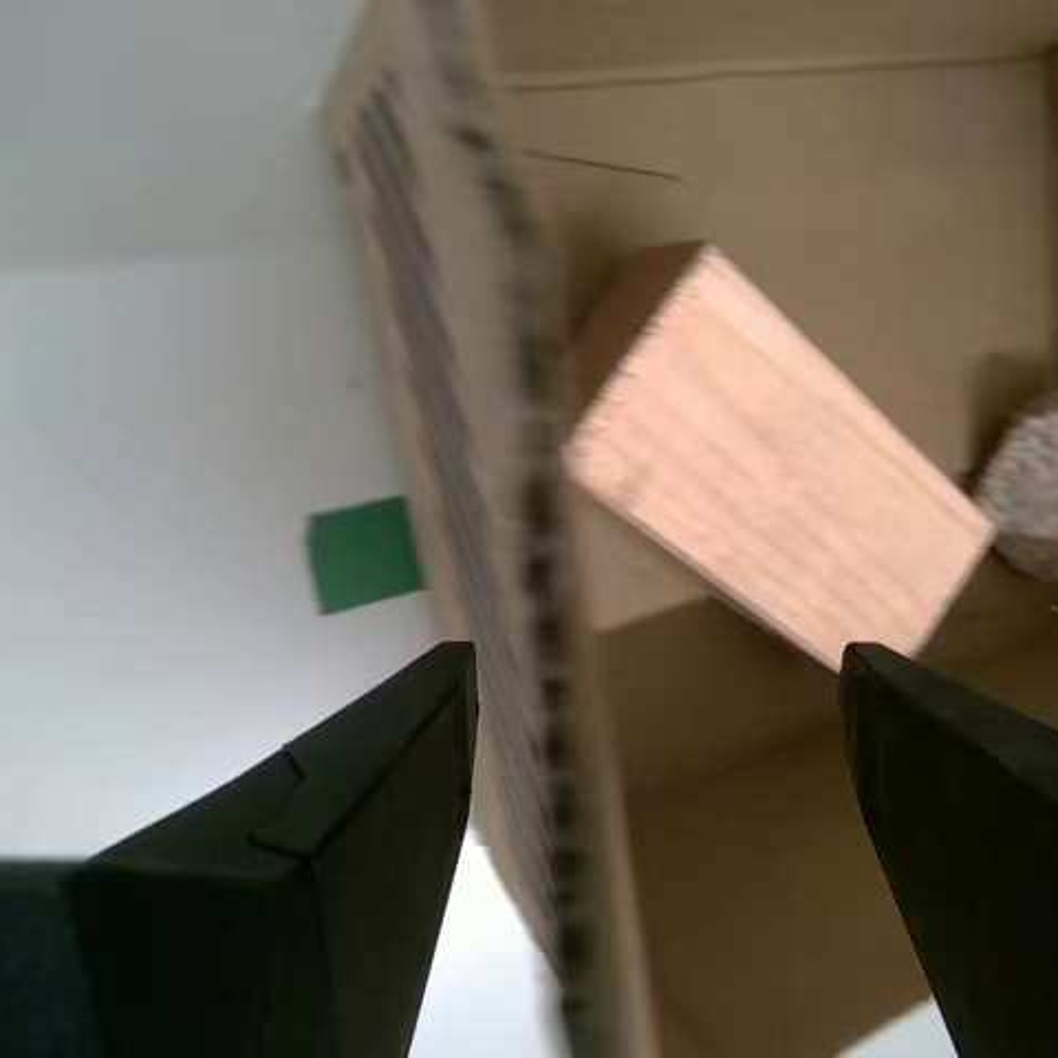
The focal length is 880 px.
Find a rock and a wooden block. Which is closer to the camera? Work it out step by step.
Rock: pixel (1050, 479), depth ≈ 28.7 cm
Wooden block: pixel (726, 439), depth ≈ 21.2 cm
Compare the depths: 21.2 < 28.7
Closer to the camera: wooden block
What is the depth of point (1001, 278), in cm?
29.4
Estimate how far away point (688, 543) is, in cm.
21.6
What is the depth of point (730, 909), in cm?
21.7
